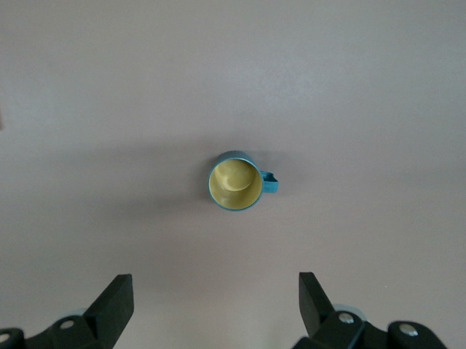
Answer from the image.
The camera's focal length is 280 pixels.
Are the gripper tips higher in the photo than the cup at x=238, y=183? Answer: no
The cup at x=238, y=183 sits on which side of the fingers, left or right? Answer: right
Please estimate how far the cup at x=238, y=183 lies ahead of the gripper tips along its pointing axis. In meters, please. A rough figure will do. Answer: 0.34
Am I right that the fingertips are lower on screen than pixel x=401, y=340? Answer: no
